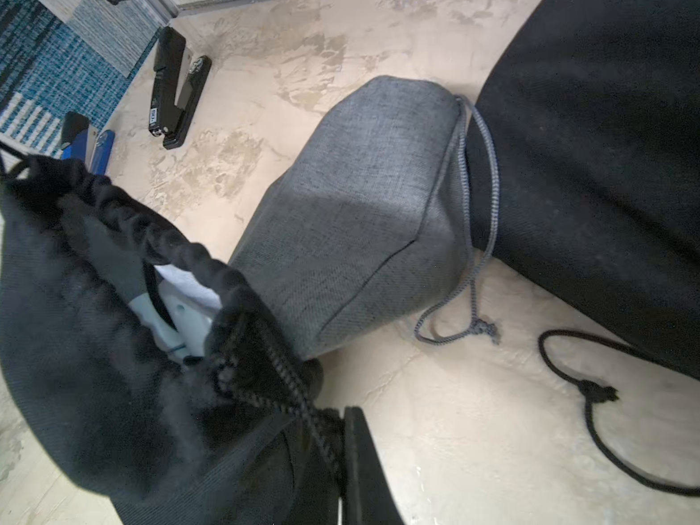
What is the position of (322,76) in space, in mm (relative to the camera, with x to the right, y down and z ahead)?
(-33, -205, 351)

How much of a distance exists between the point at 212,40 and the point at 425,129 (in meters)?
0.49

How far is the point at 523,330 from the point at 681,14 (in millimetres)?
157

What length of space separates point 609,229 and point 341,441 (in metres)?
0.15

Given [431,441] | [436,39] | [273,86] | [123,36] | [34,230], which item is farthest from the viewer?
[123,36]

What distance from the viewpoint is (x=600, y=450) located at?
0.539ft

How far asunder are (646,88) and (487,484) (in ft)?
0.66

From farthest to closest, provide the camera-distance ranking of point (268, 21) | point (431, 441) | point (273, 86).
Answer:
point (268, 21) → point (273, 86) → point (431, 441)

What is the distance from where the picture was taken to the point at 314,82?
13.94 inches

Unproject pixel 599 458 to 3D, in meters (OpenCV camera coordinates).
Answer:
(0.133, 0.097, 0.165)

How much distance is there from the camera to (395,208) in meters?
0.19

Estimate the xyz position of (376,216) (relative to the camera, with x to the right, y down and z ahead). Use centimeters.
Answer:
(1.6, -2.7, 18.9)

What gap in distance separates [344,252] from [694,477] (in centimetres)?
20.0

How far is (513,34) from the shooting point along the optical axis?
270 mm

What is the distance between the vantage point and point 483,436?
186mm

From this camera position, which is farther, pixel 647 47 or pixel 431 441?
pixel 431 441

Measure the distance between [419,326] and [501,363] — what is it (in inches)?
2.15

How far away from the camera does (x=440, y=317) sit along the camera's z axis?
0.21m

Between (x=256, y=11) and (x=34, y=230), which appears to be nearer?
(x=34, y=230)

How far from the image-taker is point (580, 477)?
16.5cm

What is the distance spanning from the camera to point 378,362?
0.22 meters

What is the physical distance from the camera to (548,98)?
6.20 inches
